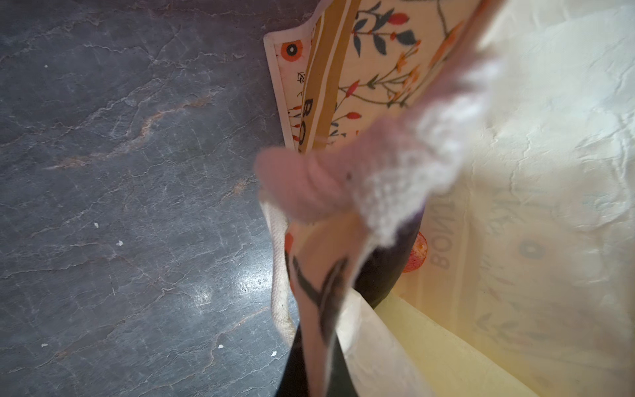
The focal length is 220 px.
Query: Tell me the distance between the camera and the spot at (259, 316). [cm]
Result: 32.1 cm.
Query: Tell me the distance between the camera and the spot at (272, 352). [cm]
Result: 33.8 cm.
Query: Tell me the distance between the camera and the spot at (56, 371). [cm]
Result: 26.2 cm.
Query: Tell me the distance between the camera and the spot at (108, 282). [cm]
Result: 26.1 cm.
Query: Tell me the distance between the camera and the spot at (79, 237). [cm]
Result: 24.5 cm.
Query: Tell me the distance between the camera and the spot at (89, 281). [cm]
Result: 25.5 cm.
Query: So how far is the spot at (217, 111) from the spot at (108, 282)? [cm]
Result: Just about 22.6 cm.
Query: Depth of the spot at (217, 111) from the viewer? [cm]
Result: It's 26.1 cm away.
